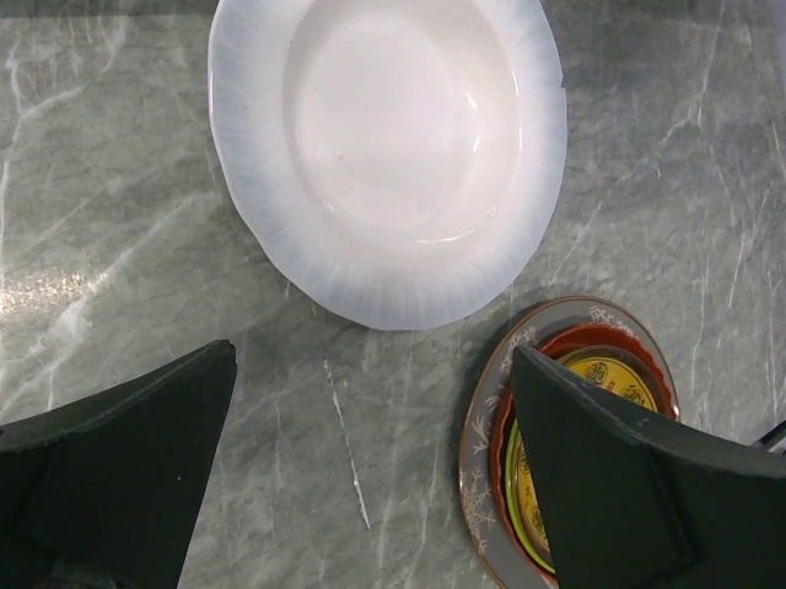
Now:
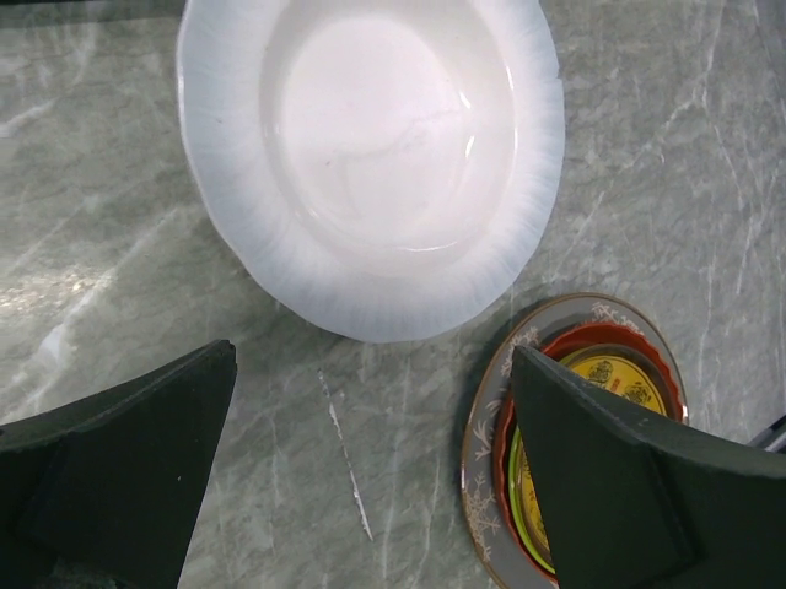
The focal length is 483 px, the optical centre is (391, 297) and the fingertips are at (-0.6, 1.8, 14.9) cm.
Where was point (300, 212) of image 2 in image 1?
[313, 201]
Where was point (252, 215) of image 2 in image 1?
[271, 198]
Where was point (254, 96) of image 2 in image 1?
[278, 86]
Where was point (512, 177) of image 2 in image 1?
[515, 179]
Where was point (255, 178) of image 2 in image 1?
[275, 164]
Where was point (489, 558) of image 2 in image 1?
[484, 551]
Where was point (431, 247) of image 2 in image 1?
[437, 239]
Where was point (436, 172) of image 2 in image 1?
[443, 171]
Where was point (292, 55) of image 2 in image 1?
[313, 53]
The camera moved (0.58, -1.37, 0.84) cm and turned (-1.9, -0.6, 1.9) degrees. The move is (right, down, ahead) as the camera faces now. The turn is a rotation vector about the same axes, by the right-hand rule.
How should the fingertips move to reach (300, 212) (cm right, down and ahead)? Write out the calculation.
Same point in image 1: (313, 201)
Lens distortion: small
Without the rotation = (313, 201) rotated by (1.9, 0.6, -1.9) degrees = (314, 187)
Parallax in y = 187 − 212 = -25 px
Pixels from centre = 187 − 297 = -110 px
Depth = (focal length × move down − pixels from centre × move ahead) / parallax = (483 × (-1.37) − (-110) × 0.84) / (-25) = (-661.71 − (-92.4)) / (-25) = -569.31 / (-25) = 22.8 cm
Right of the camera = (x − centre x) × depth / focal length = (300 − 391) × 22.8 / 483 = -4.3 cm
Down from the camera = (y − centre y) × depth / focal length = (212 − 297) × 22.8 / 483 = -4.0 cm
From the fingertips = (right, down, depth) − fingertips = (-4.3, -4.0, 22.8) − (-0.6, 1.8, 14.9) = (-3.7, -5.8, 7.9) cm
Between the fingers? no
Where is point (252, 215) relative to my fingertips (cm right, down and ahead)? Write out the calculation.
Same point in image 1: (271, 198)
Lens distortion: small
Without the rotation = (271, 198) rotated by (1.9, 0.6, -1.9) degrees = (272, 185)
Parallax in y = 185 − 215 = -30 px
Pixels from centre = 185 − 297 = -112 px
Depth = (focal length × move down − pixels from centre × move ahead) / parallax = (483 × (-1.37) − (-112) × 0.84) / (-30) = (-661.71 − (-94.08)) / (-30) = -567.63 / (-30) = 18.9 cm
Right of the camera = (x − centre x) × depth / focal length = (252 − 391) × 18.9 / 483 = -5.4 cm
Down from the camera = (y − centre y) × depth / focal length = (215 − 297) × 18.9 / 483 = -3.2 cm
From the fingertips = (right, down, depth) − fingertips = (-5.4, -3.2, 18.9) − (-0.6, 1.8, 14.9) = (-4.8, -5.0, 4.0) cm
Between the fingers? no
